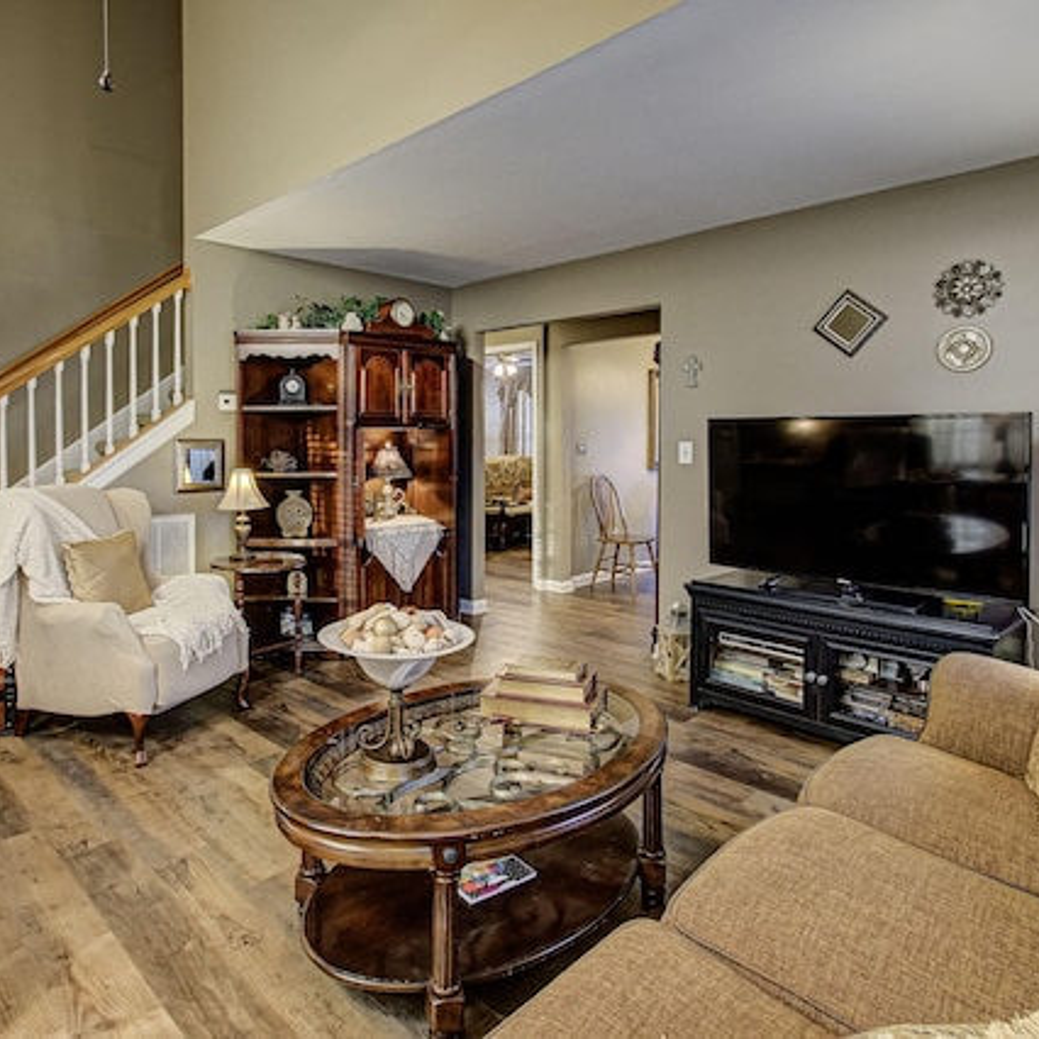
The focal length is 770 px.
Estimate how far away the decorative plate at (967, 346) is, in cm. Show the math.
Edge pixels: (936, 349), (993, 349)
Real span ≈ 24.7 cm
Apparent span = 993 - 936 = 57 px
Depth = focal length * real span / apparent span = 770 * 24.7 / 57 = 333.7 cm
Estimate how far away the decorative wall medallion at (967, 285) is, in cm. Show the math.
Edge pixels: (932, 289), (1004, 289)
Real span ≈ 30.9 cm
Apparent span = 1004 - 932 = 72 px
Depth = focal length * real span / apparent span = 770 * 30.9 / 72 = 330.5 cm
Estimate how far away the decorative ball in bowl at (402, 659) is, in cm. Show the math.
Edge pixels: (316, 637), (475, 637)
Real span ≈ 38.3 cm
Apparent span = 475 - 316 = 159 px
Depth = focal length * real span / apparent span = 770 * 38.3 / 159 = 185.5 cm
